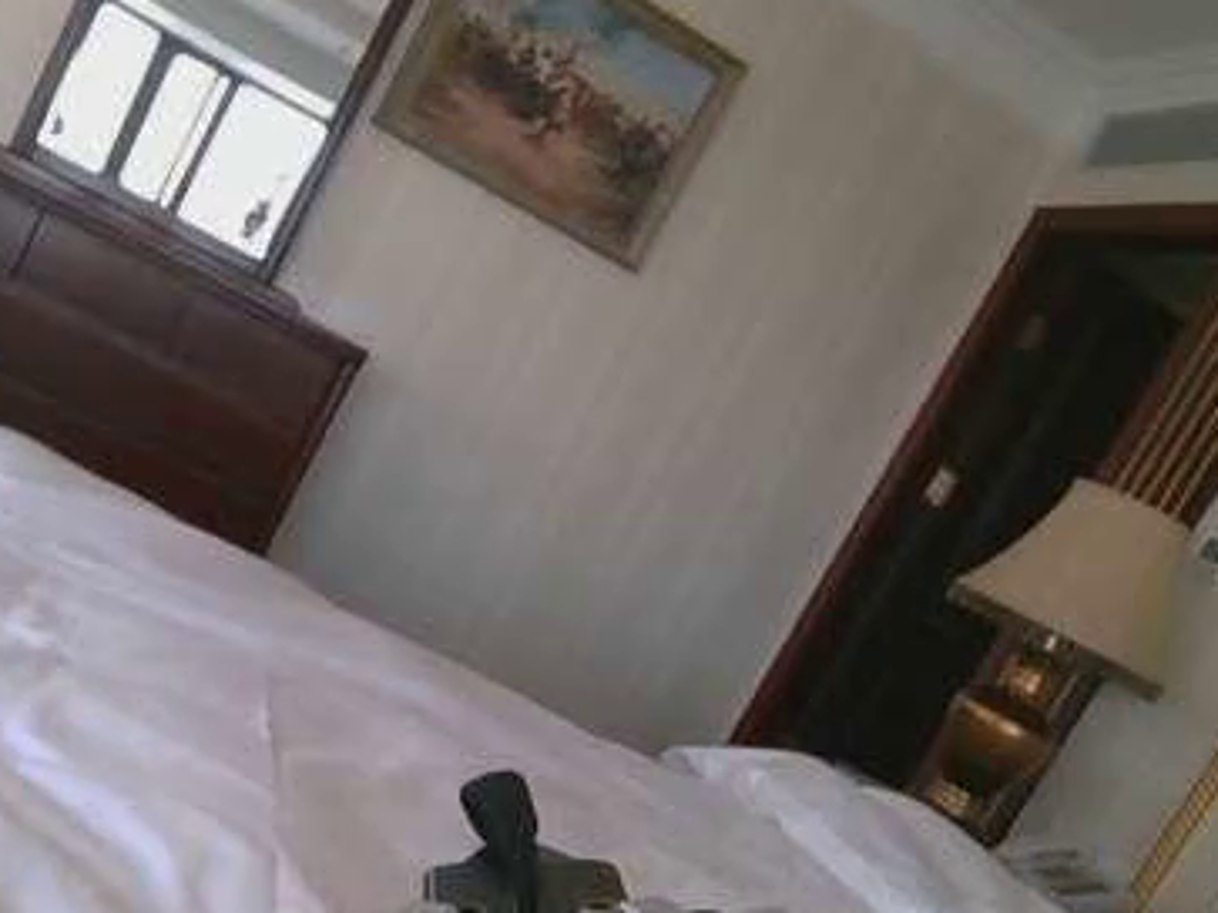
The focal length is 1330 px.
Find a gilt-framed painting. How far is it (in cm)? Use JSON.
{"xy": [572, 95], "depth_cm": 338.2}
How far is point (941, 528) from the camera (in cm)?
371.4
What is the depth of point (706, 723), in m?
3.92
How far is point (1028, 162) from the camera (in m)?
3.66
